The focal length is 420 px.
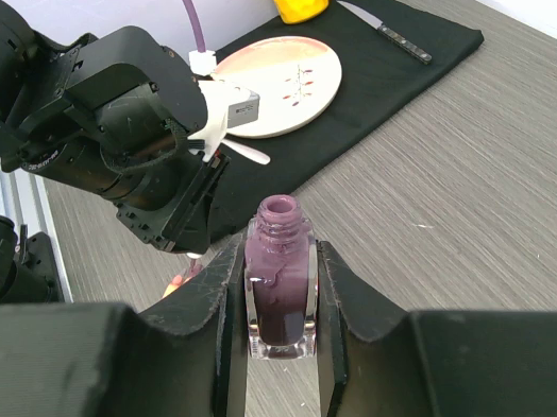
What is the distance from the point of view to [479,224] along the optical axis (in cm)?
42.1

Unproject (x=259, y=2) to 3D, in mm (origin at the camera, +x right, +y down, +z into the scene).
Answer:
(-32, -356, 709)

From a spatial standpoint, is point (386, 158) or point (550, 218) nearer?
point (550, 218)

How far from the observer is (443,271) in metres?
0.41

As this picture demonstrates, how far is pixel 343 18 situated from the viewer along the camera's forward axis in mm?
652

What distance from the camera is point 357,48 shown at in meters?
0.61

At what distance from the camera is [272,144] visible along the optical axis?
541mm

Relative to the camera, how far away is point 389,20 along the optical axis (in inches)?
24.36

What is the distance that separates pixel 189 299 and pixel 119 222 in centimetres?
49.4

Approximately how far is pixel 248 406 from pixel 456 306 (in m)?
0.21

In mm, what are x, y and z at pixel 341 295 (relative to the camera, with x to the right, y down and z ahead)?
(14, 19, 93)

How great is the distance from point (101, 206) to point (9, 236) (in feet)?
0.47

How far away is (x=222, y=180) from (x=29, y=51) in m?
0.30

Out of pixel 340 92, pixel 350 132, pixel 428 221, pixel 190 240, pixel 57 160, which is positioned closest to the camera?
pixel 57 160

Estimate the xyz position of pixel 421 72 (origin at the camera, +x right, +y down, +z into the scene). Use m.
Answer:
(0.190, -0.181, 0.542)

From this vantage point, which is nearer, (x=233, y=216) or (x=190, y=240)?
(x=190, y=240)

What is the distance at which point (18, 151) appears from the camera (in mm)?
250

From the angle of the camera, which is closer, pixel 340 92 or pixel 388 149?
pixel 388 149

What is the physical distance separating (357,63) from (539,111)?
0.802ft

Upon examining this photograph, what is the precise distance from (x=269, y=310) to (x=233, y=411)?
0.03m

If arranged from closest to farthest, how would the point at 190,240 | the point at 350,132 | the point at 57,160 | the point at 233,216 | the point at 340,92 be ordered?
the point at 57,160 < the point at 190,240 < the point at 233,216 < the point at 350,132 < the point at 340,92

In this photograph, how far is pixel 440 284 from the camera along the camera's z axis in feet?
1.30

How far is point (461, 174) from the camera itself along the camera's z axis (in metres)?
0.46
